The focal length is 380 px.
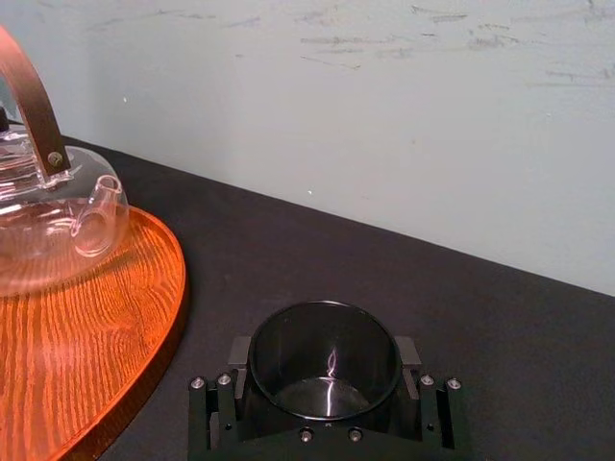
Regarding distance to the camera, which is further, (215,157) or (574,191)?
(215,157)

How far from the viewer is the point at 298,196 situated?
0.421 metres

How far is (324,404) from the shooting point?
0.628ft

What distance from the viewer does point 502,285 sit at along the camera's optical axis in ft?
0.999

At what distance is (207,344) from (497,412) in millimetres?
178

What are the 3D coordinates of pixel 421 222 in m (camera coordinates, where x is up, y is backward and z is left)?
(0.013, -0.357, -0.105)

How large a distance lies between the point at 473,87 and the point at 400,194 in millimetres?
110

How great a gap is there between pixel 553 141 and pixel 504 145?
0.104ft

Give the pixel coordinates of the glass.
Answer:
(325, 370)

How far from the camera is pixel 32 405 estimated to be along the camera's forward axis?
0.671 feet

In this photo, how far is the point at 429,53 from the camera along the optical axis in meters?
0.289

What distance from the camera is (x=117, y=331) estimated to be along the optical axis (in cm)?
25.2

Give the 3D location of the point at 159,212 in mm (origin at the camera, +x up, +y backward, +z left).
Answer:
(26, -406, 161)

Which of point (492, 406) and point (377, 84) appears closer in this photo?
point (492, 406)

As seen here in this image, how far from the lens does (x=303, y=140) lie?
0.385m

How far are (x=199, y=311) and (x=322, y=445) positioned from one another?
179 mm

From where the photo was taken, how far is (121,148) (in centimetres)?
56.2

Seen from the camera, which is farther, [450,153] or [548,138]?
[450,153]
